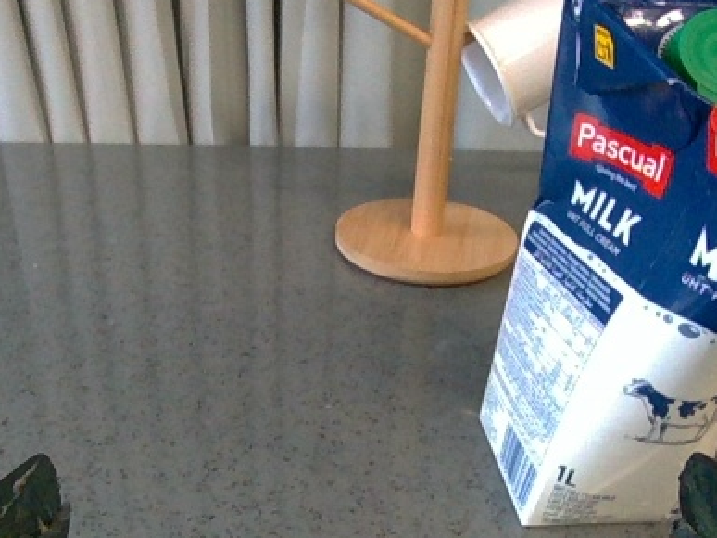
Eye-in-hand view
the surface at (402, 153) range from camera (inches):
29.7
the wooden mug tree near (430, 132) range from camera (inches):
19.5
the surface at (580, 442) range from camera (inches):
10.9
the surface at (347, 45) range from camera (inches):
27.7
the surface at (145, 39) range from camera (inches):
26.9
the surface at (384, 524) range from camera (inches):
11.7
